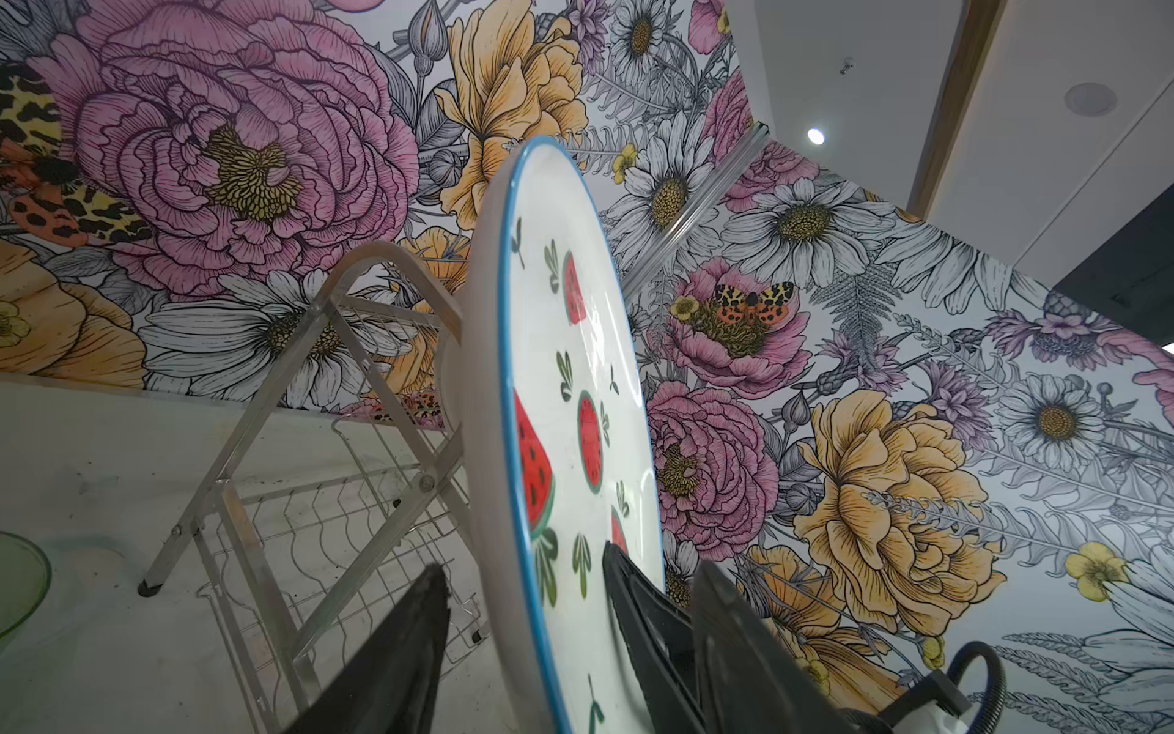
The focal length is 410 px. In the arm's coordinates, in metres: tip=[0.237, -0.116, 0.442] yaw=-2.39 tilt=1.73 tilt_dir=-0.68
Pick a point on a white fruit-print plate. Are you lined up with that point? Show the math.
White fruit-print plate: at (552, 404)
Spot straight below the gripper: below the picture
Gap right in the picture ≈ -0.019 m
Gap up in the picture ≈ 0.052 m
Picture right, in the arm's axes = (cos(yaw), sin(yaw)) = (cos(-2.39), sin(-2.39)) = (-0.731, -0.683)
Picture up, in the arm's axes = (-sin(yaw), cos(yaw)) = (0.683, -0.731)
Move = gap right * picture right + gap up * picture up = -0.019 * (-0.731, -0.683) + 0.052 * (0.683, -0.731) = (0.049, -0.025) m
New position = tip + move = (0.237, -0.116) + (0.049, -0.025) = (0.286, -0.141) m
Length of the move = sqrt(0.049^2 + (-0.025)^2) = 0.055 m
Lined up (within 0.02 m)? 0.055 >= 0.02, so no
